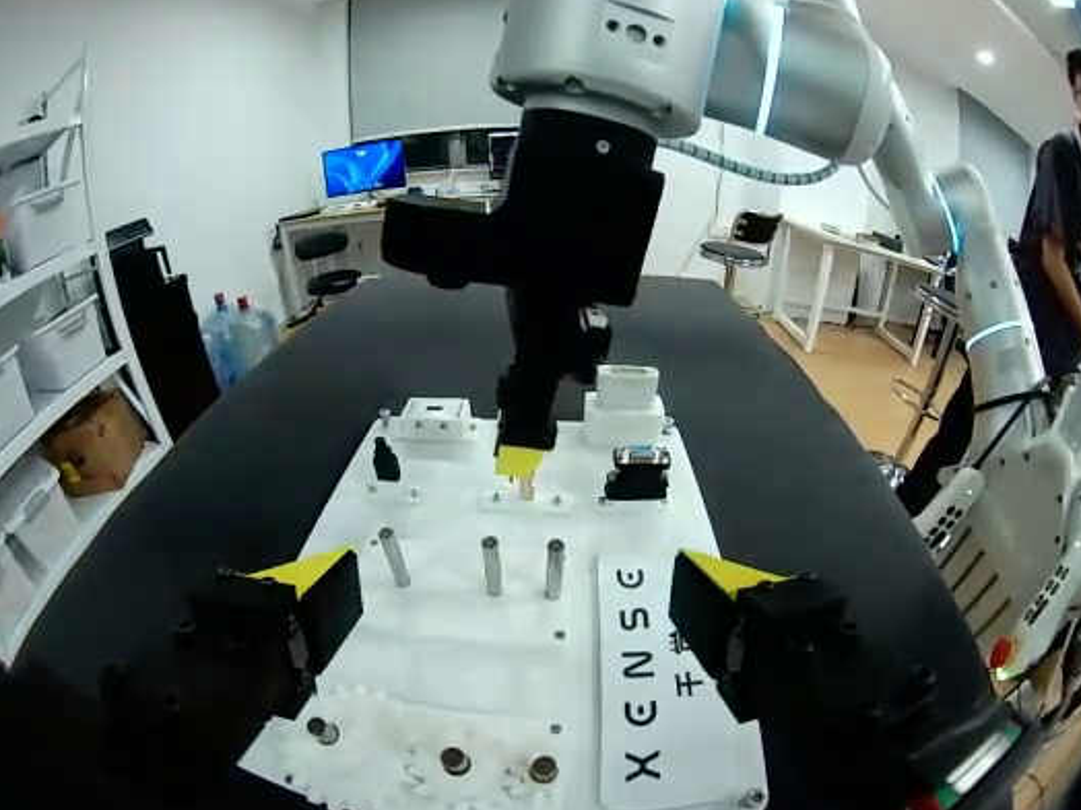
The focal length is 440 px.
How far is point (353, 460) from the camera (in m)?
0.32
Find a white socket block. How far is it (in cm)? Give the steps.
Location: (628, 388)
Opposite edges: (596, 387), (656, 390)
Span in the image = √((656 − 596)² + (390 − 387)²) = 60 px
Real span ≈ 4.5 cm
Distance from the camera = focal length × real span ÷ span in the image = 440 × 4.5 ÷ 60 = 33.0 cm
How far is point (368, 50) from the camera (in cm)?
249.8
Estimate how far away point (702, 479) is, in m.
0.29
